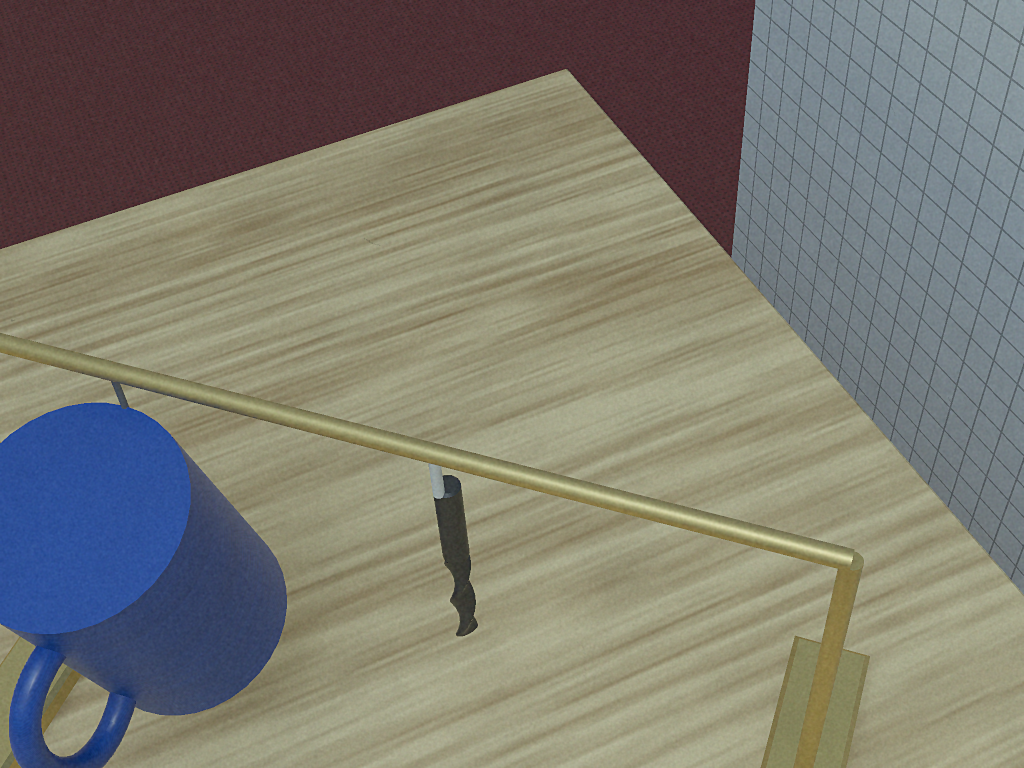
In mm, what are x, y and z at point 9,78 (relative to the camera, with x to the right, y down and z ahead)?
(-929, -565, 2502)

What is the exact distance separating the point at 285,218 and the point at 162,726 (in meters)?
0.308

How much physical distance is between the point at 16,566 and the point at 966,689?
1.175 ft

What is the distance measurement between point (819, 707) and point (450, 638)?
188mm

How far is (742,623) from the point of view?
0.560 meters

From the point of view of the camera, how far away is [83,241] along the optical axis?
2.438 ft

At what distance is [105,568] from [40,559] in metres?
0.022

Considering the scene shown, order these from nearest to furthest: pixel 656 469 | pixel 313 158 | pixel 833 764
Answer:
pixel 833 764, pixel 656 469, pixel 313 158

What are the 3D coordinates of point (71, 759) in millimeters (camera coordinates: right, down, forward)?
(-148, 126, 454)

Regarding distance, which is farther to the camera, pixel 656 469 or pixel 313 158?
pixel 313 158

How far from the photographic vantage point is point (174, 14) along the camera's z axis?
8.593 feet

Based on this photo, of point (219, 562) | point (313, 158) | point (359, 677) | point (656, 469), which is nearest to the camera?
point (219, 562)

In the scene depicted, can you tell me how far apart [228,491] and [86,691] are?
0.111 meters

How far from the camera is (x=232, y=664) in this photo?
0.478 meters

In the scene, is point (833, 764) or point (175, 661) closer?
point (175, 661)

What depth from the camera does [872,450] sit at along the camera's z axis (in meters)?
0.617

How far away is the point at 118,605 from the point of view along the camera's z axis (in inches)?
16.01

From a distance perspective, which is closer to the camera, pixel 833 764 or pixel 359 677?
pixel 833 764

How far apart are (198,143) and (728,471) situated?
6.227 feet

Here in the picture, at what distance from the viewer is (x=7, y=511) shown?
0.427 metres

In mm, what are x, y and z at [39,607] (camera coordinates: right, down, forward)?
(-143, 68, 410)

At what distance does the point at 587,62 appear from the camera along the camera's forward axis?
2443 mm

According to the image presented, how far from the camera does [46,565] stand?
416 mm
